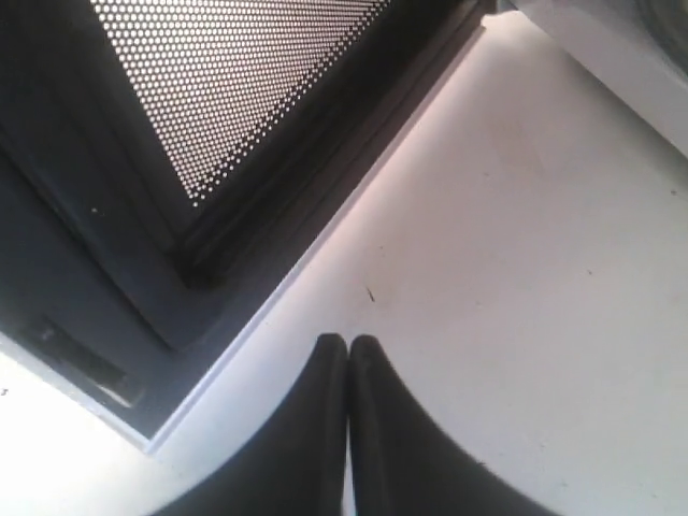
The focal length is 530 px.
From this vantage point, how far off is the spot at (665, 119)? 27.2 centimetres
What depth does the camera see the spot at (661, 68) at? 26.2 centimetres
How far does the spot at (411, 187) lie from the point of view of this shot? 30.2 centimetres
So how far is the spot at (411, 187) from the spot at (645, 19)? 14.9 centimetres
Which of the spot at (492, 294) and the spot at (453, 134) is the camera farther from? The spot at (453, 134)
